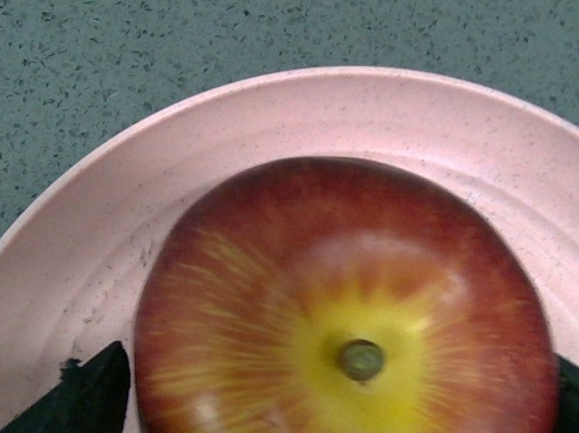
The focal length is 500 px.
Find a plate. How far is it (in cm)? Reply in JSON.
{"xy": [374, 113], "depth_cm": 14.1}
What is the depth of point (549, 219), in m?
0.146
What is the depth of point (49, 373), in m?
0.126
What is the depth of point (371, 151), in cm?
14.6
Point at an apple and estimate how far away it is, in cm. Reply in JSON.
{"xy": [349, 362], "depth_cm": 6.9}
